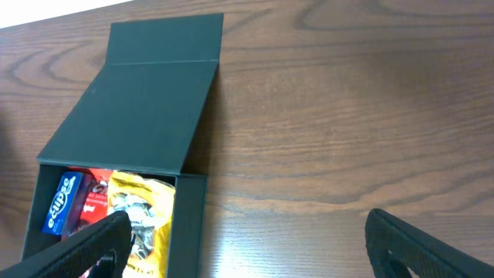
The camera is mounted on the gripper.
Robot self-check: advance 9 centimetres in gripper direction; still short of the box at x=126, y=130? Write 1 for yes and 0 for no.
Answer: 1
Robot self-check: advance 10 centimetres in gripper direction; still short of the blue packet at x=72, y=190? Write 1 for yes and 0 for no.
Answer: 1
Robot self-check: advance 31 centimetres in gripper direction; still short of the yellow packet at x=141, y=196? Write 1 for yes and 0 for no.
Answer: 0
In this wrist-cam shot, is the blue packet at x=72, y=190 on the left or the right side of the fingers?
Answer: left
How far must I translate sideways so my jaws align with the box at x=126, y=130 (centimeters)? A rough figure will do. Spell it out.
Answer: left fifteen centimetres
